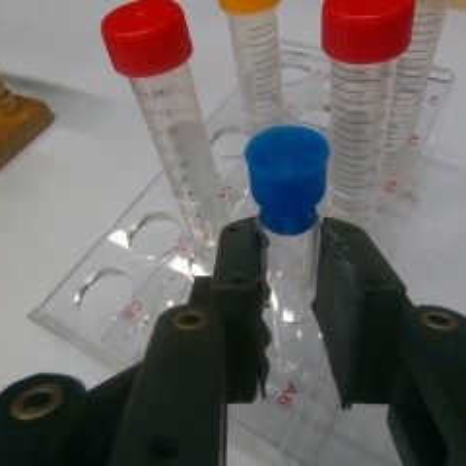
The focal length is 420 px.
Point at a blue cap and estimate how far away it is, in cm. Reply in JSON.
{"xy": [286, 150], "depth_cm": 6.8}
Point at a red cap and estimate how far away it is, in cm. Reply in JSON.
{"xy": [144, 30], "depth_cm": 9.7}
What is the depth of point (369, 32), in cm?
9.1
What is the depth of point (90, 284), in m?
0.127
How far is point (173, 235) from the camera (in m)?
0.135
